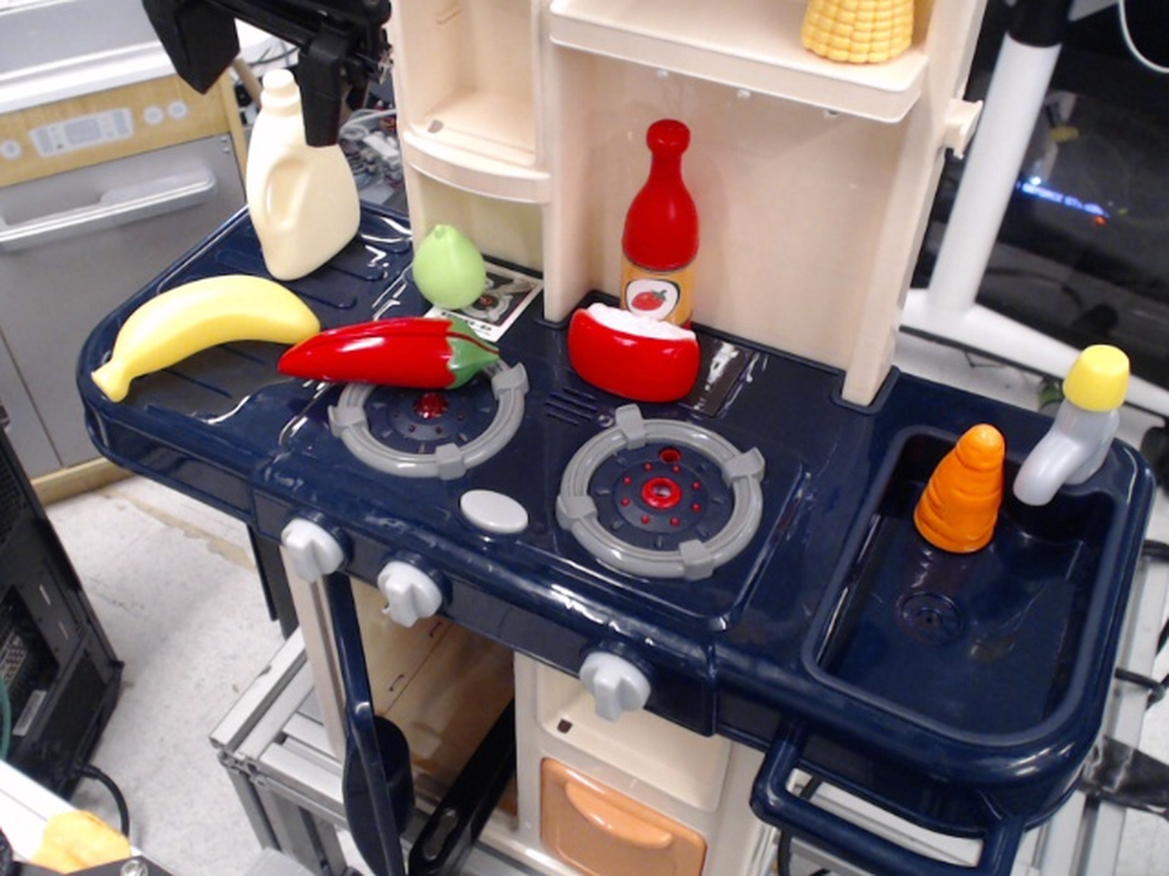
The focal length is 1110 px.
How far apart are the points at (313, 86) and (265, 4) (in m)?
0.03
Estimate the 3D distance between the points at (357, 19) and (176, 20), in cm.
7.7
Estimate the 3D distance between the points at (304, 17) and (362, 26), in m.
0.03
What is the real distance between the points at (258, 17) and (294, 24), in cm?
1.5
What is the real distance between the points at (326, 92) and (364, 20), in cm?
3.3
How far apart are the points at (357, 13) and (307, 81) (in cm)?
3.5
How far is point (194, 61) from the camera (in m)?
0.40
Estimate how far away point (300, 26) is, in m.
0.37
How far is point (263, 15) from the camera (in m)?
0.37
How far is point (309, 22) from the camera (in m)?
0.37
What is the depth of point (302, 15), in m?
0.37
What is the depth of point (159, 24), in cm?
38.5
